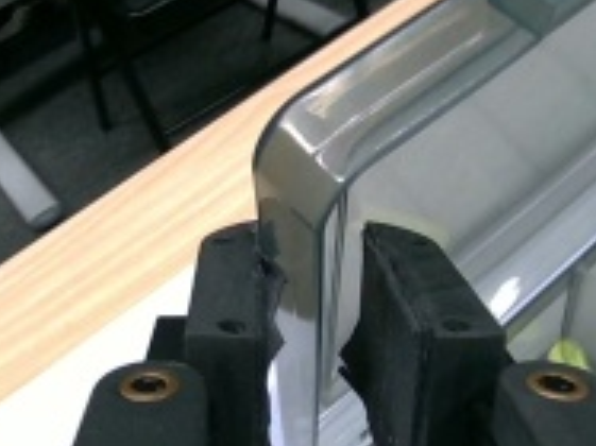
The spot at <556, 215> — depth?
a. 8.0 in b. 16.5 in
a

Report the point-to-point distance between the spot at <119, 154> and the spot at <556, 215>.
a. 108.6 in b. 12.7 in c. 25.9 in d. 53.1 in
d

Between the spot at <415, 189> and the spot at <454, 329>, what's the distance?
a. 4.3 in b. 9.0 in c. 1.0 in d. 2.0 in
d

